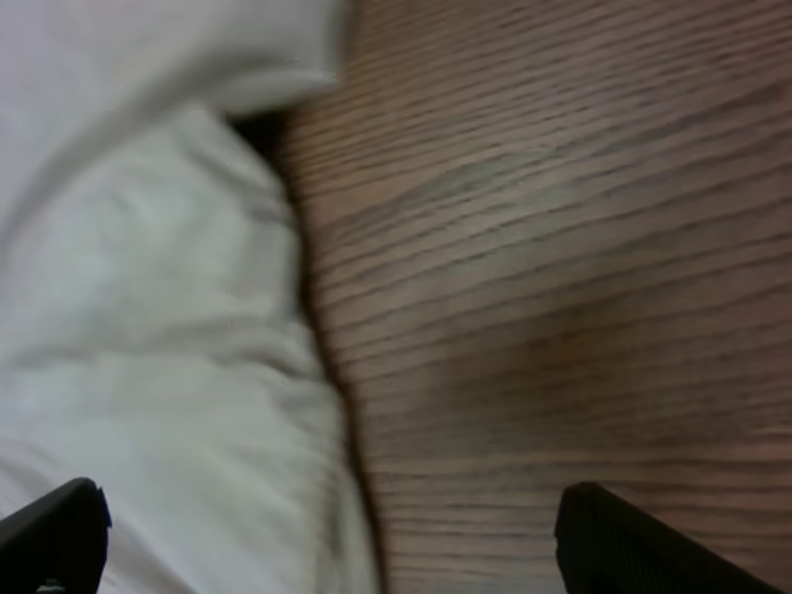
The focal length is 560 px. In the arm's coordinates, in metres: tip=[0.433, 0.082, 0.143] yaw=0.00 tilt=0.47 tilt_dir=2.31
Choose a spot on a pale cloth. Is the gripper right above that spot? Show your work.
Pale cloth: pixel (47, 333)
Where the gripper would land: (447, 362)
Gap right in the image ≈ -0.220 m
Gap up in the image ≈ 0.002 m
Image right, in the arm's axes = (cos(yaw), sin(yaw)) = (cos(0.00), sin(0.00)) = (1.000, 0.000)
Image up, in the arm's axes = (-sin(yaw), cos(yaw)) = (0.000, 1.000)
Move = gap right · image right + gap up · image up = -0.220 · (1.000, 0.000) + 0.002 · (0.000, 1.000) = (-0.220, 0.002) m
Target = tip + move = (0.433, 0.082) + (-0.220, 0.002) = (0.213, 0.084) m
Length of the move = √((-0.220)² + 0.002²) = 0.220 m
Lined up (within 0.02 m)? 0.220 ≥ 0.02, so no
